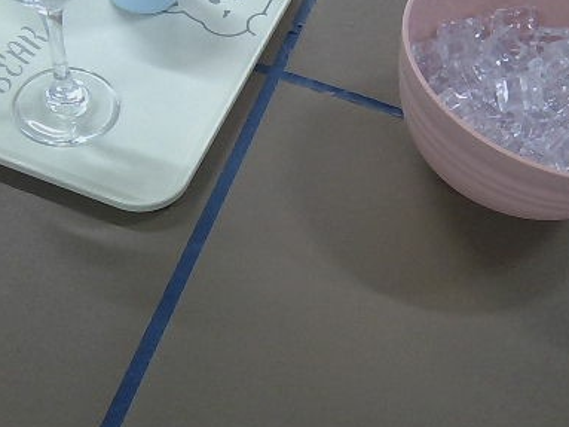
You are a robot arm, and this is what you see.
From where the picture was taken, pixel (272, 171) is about 47.2 centimeters away.
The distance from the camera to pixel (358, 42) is 56.0 centimeters.
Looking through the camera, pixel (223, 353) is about 39.1 centimeters away.
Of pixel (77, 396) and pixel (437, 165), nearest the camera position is pixel (77, 396).
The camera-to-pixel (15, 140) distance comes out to 45.7 centimeters.
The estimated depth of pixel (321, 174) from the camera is 47.6 centimeters.
